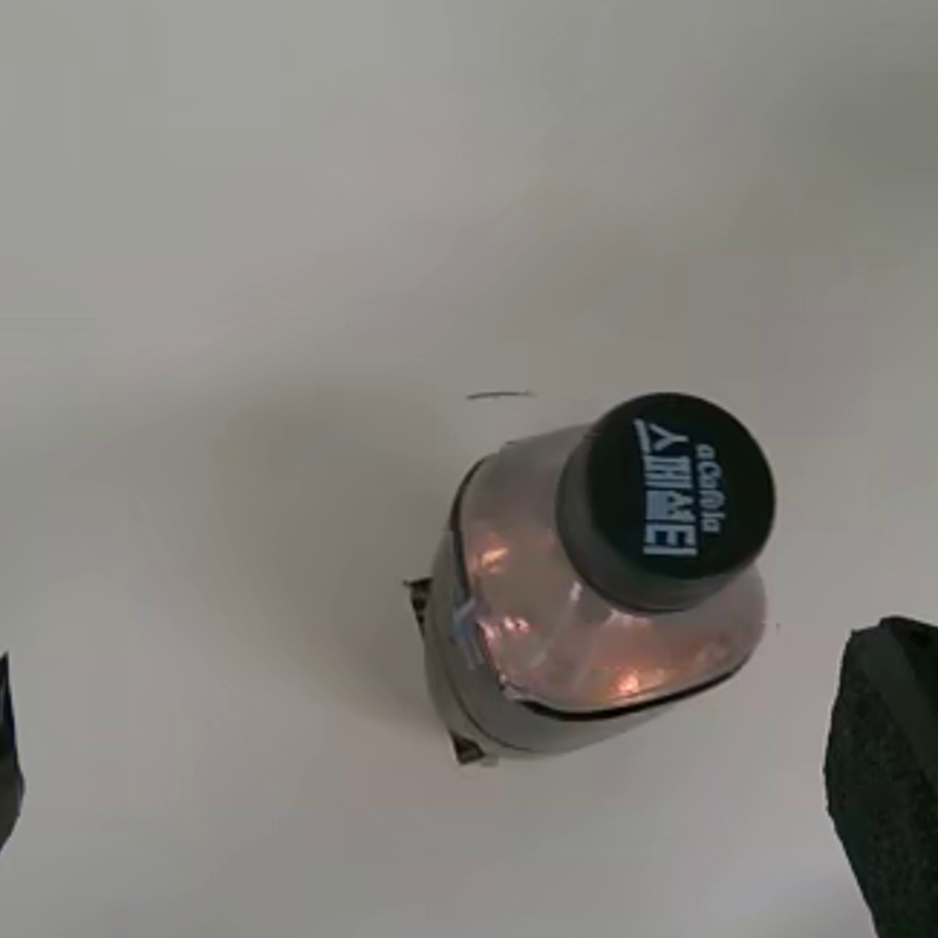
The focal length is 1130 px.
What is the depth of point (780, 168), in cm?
44.4
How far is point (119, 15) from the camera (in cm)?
41.1
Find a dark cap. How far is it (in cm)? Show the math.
Location: (668, 483)
Endpoints: (586, 580), (741, 425)
Apparent size = √((741 - 586)² + (580 - 425)²) = 219 px
Physical size ≈ 4.1 cm
Distance from the camera = focal length × physical size / apparent size = 1130 × 4.1 / 219 = 21.2 cm
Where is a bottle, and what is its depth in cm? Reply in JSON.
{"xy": [593, 584], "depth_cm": 21.7}
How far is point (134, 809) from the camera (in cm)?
33.3
